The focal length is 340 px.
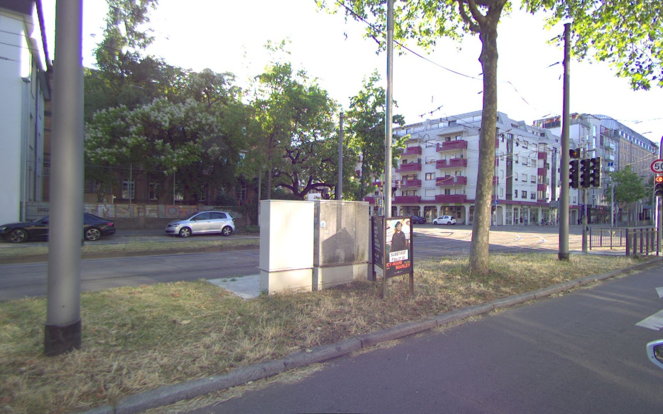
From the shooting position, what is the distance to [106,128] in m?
21.1

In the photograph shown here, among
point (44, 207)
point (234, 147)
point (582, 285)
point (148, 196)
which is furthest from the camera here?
point (148, 196)

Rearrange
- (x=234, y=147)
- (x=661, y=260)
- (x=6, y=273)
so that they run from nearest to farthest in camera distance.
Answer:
(x=6, y=273), (x=661, y=260), (x=234, y=147)

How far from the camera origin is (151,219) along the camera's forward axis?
79.3 feet

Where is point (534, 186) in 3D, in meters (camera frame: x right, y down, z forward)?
(36.35, -3.98, 61.74)

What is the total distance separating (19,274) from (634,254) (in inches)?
689

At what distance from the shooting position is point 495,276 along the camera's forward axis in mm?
6658

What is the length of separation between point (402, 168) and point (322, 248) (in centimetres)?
5852

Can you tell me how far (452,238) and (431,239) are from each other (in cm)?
158

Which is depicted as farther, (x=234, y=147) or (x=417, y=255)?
(x=234, y=147)

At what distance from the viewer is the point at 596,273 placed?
798 cm

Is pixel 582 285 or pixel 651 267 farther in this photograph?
pixel 651 267

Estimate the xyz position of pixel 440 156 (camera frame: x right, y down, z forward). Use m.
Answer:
(18.04, -8.60, 57.61)

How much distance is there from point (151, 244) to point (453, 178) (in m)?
49.6

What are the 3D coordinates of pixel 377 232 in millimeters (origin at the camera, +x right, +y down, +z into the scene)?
(763, 383, 6023)

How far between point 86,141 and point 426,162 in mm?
49974

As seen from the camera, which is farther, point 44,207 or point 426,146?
point 426,146

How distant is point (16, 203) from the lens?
64.6 feet

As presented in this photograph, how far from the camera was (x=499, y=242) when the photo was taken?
1736 centimetres

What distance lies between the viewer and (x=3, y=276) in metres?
7.42

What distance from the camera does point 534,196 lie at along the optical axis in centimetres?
6172

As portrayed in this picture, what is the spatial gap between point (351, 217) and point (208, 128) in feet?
67.3

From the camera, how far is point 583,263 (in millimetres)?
8762
